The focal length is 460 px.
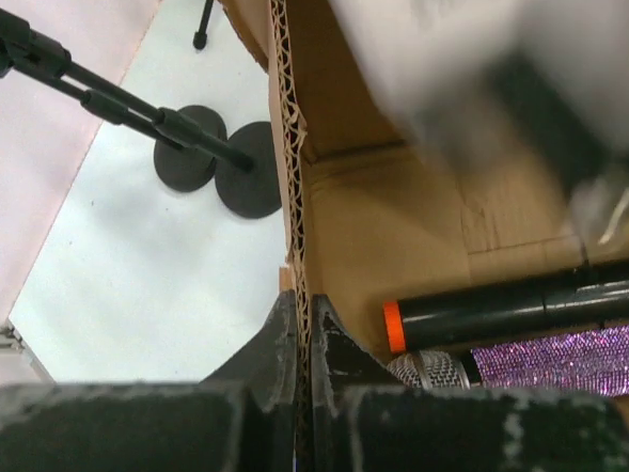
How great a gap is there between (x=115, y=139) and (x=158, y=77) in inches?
4.25

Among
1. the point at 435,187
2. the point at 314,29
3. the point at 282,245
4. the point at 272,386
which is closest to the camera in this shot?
the point at 272,386

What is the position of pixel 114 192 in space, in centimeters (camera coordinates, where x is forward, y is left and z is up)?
(63.6, 27.7, 6.0)

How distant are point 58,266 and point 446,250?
23.09 inches

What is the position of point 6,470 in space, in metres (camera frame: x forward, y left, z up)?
(0.030, 0.021, -0.016)

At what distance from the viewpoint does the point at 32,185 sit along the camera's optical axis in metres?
0.666

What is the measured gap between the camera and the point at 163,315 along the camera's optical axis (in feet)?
1.812

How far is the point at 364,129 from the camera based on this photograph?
29.2cm

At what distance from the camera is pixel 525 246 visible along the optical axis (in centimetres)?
31.2

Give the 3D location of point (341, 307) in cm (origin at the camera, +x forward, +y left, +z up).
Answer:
(32.3, -1.9, -5.0)

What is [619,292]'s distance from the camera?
0.274 m

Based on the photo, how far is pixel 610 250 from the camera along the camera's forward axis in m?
0.301

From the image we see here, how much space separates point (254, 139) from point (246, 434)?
0.491 meters

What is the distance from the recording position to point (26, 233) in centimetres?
68.8

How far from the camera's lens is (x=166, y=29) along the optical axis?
0.647 m

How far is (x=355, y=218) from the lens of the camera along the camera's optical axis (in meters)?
0.328

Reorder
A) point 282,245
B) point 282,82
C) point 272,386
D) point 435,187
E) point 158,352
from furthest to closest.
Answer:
1. point 158,352
2. point 282,245
3. point 435,187
4. point 282,82
5. point 272,386

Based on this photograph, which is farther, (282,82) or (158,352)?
(158,352)

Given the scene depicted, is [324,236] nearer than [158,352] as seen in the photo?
Yes

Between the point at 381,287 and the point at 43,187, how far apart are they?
0.586 m

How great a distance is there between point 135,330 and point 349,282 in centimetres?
36.1

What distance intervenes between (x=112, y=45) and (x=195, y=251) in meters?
0.352

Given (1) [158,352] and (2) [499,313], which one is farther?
(1) [158,352]
